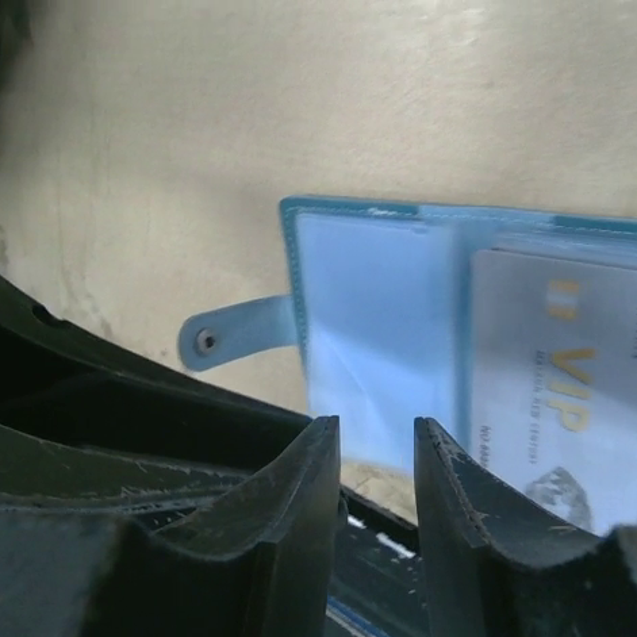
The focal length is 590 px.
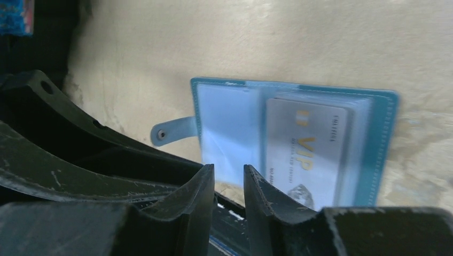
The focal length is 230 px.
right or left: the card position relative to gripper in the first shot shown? Right.
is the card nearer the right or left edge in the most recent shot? Right.
